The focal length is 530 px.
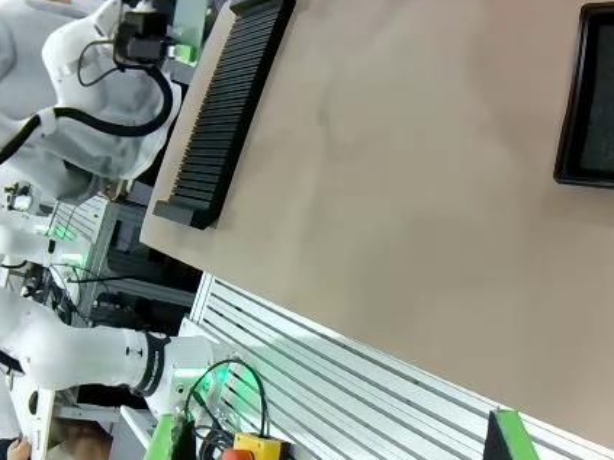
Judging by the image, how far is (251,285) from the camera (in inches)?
29.93

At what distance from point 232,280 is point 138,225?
1.364 meters

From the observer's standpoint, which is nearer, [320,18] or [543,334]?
[543,334]

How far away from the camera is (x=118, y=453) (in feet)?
3.776

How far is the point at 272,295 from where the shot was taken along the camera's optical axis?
2.354 feet

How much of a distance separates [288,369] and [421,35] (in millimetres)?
575

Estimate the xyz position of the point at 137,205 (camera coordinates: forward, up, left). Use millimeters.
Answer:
(2021, 106, 678)

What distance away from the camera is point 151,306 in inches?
93.65

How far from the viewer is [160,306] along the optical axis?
94.60 inches

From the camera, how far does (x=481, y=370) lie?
45.2 centimetres

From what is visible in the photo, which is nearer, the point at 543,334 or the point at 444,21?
the point at 543,334

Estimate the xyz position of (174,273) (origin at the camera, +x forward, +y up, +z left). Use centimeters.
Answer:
(226.0, -18.7, 58.5)

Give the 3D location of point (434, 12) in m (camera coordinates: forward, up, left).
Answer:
(0.627, 0.285, -0.163)

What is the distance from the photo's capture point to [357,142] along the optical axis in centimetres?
67.0

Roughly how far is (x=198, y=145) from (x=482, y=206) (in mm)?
630

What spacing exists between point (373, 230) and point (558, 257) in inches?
9.14

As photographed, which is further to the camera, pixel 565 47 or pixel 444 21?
pixel 444 21

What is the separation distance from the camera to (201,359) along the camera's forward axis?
101.5cm

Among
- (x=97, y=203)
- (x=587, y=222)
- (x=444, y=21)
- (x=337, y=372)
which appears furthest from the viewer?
(x=97, y=203)

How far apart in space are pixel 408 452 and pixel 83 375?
57.1cm

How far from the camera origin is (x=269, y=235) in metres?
0.759

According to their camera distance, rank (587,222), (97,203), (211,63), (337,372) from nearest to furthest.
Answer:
(587,222) → (337,372) → (211,63) → (97,203)

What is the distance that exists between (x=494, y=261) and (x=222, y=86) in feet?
2.221
